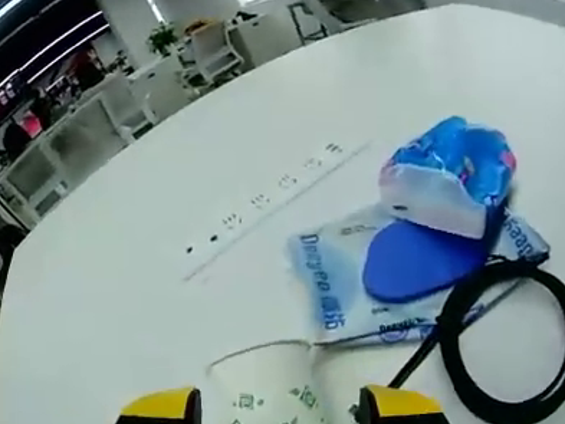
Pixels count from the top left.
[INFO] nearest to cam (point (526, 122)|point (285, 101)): Point (526, 122).
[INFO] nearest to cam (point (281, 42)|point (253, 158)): Point (253, 158).
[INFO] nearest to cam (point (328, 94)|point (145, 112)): Point (328, 94).
